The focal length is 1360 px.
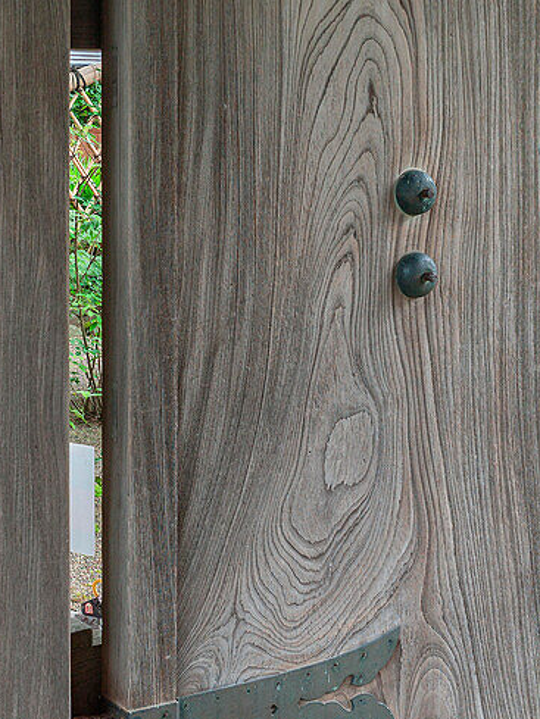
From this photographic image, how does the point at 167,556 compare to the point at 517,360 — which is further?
the point at 517,360

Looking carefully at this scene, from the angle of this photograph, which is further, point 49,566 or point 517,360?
point 517,360

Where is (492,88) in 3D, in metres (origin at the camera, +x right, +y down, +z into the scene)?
(0.35, -0.42, 2.09)

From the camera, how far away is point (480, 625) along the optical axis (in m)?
2.20

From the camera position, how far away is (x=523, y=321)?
7.12 ft

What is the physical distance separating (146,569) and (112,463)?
144mm

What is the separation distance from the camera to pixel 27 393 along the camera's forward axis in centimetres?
172

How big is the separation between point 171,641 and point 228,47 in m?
0.80

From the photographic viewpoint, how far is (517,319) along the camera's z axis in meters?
2.16

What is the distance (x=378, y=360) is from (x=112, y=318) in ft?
1.46

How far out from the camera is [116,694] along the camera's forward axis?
1856mm

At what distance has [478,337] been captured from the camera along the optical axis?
213 cm

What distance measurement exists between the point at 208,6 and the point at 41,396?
0.56 meters

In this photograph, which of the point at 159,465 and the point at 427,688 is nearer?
the point at 159,465

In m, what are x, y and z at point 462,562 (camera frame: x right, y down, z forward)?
(0.30, 0.31, 2.16)

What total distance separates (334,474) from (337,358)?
170mm

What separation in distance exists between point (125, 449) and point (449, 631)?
2.19 ft

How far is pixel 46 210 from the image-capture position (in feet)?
5.59

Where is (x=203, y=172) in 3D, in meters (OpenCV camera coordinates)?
(-0.09, -0.25, 1.82)

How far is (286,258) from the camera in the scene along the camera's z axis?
1911 millimetres

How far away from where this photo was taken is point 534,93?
214 cm
